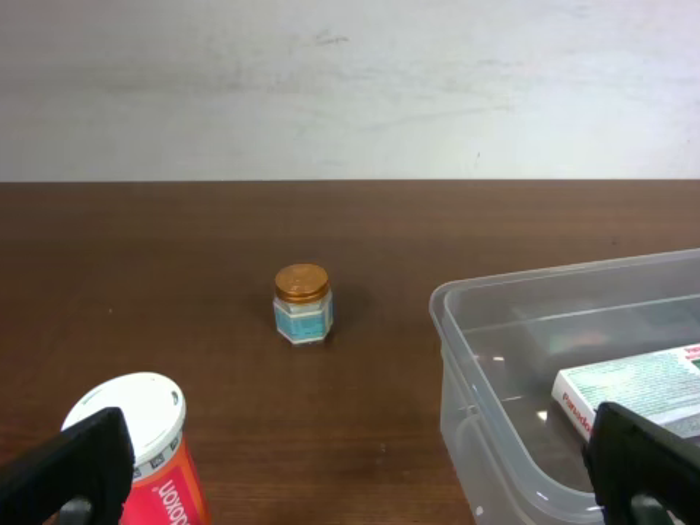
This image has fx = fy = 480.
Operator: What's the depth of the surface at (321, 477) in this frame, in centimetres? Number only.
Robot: 26.8
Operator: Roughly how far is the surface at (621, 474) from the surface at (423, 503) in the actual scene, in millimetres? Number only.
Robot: 195
